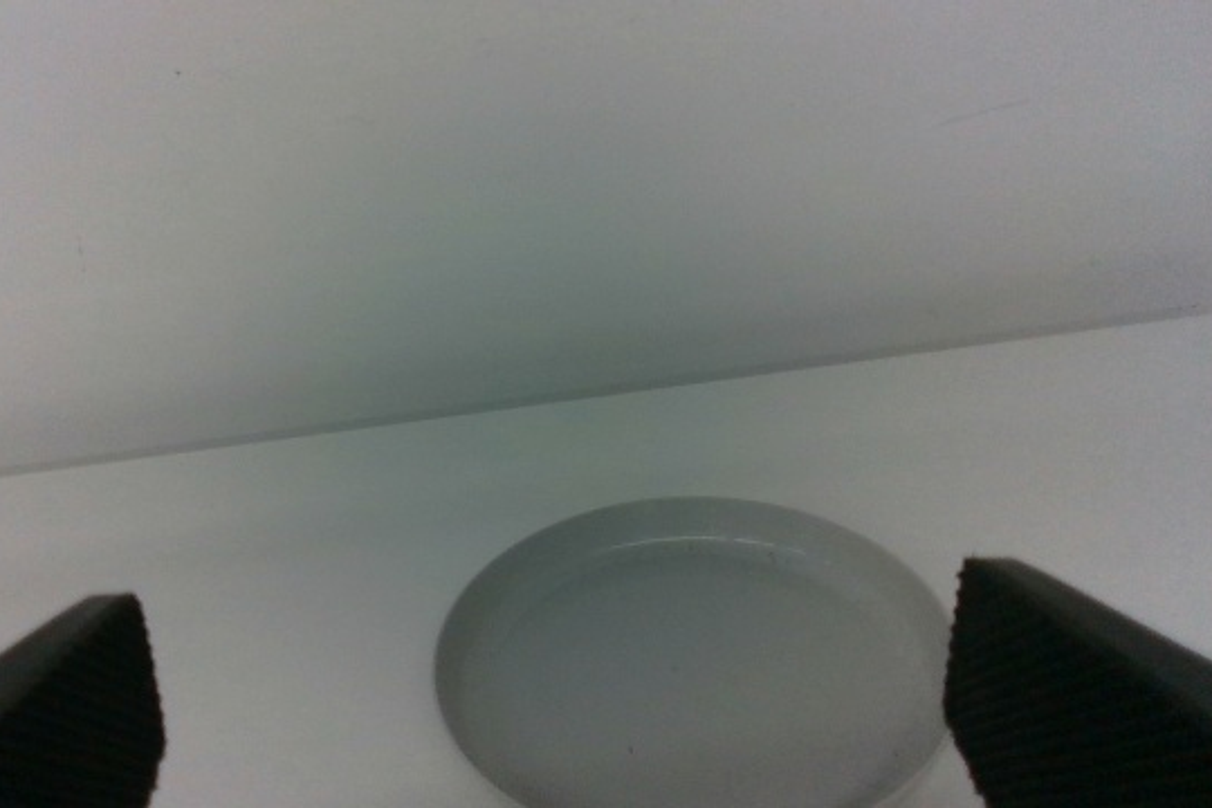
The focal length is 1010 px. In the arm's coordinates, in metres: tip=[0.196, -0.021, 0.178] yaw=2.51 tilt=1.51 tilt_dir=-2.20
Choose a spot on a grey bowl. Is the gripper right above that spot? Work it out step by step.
Grey bowl: at (701, 652)
Going straight down, the gripper lands: below the picture
Offset right in the picture: about 0.050 m
Offset up in the picture: about 0.233 m
Picture right, in the arm's axes = (cos(yaw), sin(yaw)) = (cos(2.51), sin(2.51)) = (-0.807, 0.590)
Picture up, in the arm's axes = (-sin(yaw), cos(yaw)) = (-0.590, -0.807)
Move = offset right * picture right + offset up * picture up = 0.050 * (-0.807, 0.590) + 0.233 * (-0.590, -0.807) = (-0.178, -0.159) m
New position = tip + move = (0.196, -0.021) + (-0.178, -0.159) = (0.018, -0.180) m
Length of the move = sqrt((-0.178)^2 + (-0.159)^2) = 0.239 m
Lined up (within 0.02 m)? 0.239 >= 0.02, so no
